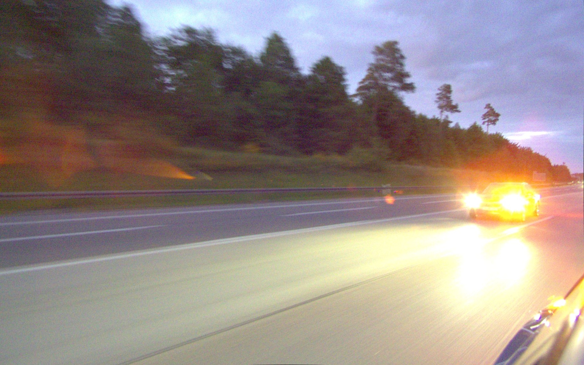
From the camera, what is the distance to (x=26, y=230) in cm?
861

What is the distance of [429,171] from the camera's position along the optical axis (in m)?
49.1

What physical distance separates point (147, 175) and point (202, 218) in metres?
10.7

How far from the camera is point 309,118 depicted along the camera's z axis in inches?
1759

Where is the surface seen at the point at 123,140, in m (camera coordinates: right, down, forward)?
(-11.29, -2.54, 20.67)

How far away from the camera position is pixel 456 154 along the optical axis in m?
77.4

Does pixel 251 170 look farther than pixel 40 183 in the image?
Yes

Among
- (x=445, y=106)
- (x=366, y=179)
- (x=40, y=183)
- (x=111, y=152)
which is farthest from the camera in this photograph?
(x=445, y=106)

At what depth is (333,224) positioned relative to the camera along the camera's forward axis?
391 inches

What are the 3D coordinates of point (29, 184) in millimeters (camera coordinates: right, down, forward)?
(-13657, 278, 15914)

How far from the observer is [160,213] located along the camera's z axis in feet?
43.4

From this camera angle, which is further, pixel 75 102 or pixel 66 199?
pixel 75 102

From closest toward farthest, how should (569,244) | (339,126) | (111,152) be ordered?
(569,244) < (111,152) < (339,126)

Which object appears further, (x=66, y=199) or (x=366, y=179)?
(x=366, y=179)

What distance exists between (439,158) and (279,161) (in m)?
58.4

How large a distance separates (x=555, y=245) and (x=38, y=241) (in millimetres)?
12039

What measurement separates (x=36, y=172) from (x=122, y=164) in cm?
430

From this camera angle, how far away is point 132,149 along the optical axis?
2115cm

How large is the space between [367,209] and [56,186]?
16.9 meters

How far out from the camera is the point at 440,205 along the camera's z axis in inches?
720

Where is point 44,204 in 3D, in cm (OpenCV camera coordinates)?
(-1130, 114, 1403)

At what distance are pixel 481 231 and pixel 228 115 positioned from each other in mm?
27944

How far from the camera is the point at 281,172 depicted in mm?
27392
